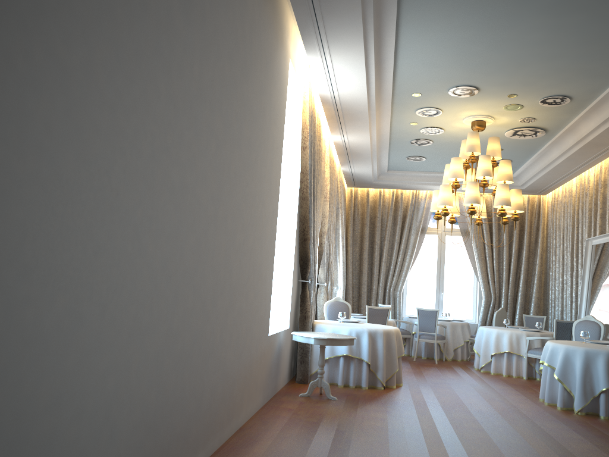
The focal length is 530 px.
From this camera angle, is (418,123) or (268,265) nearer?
(268,265)

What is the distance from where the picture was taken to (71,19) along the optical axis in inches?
79.3

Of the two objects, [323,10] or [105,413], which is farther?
[323,10]

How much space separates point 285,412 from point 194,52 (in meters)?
3.88

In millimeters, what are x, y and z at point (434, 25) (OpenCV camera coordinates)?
(1445, -2251, 5864)

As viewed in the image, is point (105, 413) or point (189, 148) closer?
point (105, 413)

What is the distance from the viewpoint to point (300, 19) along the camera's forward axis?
5.41 m

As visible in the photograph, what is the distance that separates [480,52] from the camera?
21.0ft

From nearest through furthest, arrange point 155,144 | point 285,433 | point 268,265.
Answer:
point 155,144, point 285,433, point 268,265

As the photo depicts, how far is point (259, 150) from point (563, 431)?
14.4ft

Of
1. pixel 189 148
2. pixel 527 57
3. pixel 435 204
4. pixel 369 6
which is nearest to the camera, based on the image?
pixel 189 148

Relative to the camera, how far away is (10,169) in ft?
5.68

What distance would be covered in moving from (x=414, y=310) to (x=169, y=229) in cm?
1788

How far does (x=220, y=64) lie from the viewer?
12.4 feet

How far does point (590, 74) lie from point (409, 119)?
2.91 meters

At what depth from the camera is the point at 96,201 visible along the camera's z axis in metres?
2.26

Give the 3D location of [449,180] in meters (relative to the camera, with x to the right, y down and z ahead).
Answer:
(2.36, -0.79, 8.58)

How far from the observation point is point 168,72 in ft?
9.54

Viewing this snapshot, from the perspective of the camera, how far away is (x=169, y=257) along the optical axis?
3.07 metres

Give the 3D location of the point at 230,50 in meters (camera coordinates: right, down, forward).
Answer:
(-0.56, -1.35, 4.01)

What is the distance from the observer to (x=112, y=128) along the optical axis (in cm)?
236

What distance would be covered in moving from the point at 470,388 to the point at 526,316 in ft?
14.7

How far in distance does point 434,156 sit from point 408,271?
3.32 meters
